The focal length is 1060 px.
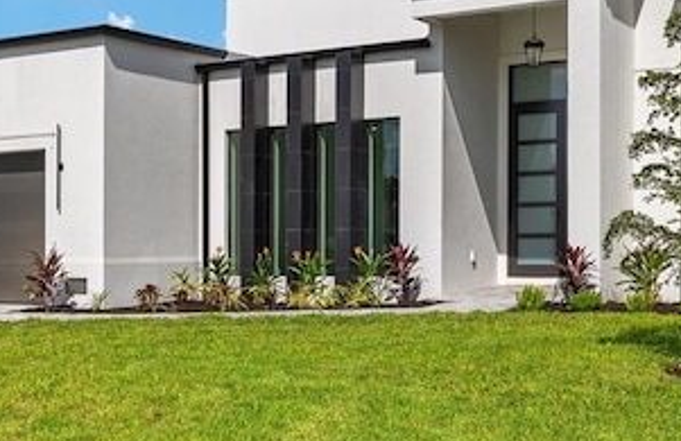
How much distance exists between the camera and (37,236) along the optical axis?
20161mm

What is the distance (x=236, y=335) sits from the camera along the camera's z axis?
13072mm

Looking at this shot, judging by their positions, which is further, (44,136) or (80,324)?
(44,136)

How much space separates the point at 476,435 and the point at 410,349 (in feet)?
10.6

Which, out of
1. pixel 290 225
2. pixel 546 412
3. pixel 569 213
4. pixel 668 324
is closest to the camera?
pixel 546 412

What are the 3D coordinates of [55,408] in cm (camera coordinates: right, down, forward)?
(-265, 175, 986)

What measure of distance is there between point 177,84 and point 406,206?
5449mm

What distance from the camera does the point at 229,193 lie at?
20288 mm

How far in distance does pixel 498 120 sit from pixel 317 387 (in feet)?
34.0

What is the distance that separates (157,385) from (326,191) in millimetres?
9324

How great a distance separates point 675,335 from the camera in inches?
472

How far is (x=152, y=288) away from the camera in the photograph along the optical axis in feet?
59.5

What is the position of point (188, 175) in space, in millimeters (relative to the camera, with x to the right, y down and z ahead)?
(-2939, -879, 20476)

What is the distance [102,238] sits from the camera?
61.8 ft

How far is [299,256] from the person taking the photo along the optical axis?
18638mm

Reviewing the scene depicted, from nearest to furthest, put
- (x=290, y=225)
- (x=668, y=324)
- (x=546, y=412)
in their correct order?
(x=546, y=412), (x=668, y=324), (x=290, y=225)

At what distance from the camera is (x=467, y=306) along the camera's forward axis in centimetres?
1605

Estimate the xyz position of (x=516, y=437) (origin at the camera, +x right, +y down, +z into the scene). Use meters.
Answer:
(1.35, 1.66, 8.08)

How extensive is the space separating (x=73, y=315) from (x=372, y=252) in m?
5.10

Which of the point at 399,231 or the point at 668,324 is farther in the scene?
the point at 399,231

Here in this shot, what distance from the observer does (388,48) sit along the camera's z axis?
721 inches

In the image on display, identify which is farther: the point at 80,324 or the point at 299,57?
the point at 299,57

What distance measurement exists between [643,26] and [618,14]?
665mm
